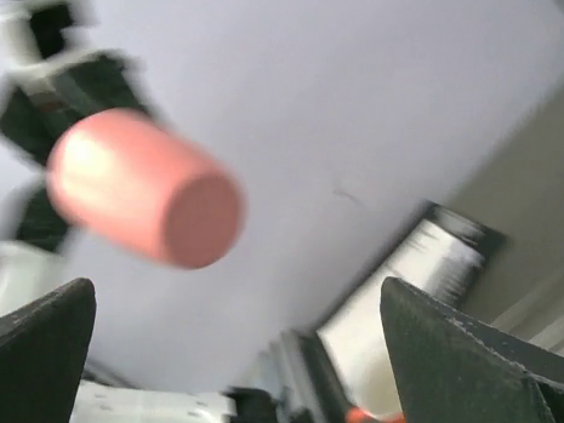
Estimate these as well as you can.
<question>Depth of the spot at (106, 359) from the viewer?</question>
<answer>87.6 centimeters, roughly.</answer>
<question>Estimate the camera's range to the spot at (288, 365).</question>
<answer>The spot at (288, 365) sits about 82.7 centimeters away.</answer>
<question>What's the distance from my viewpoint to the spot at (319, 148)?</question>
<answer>It's about 81.5 centimeters away.</answer>
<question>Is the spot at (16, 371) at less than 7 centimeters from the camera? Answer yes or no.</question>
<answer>No.</answer>
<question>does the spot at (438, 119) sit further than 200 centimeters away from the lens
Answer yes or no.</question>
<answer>No.</answer>
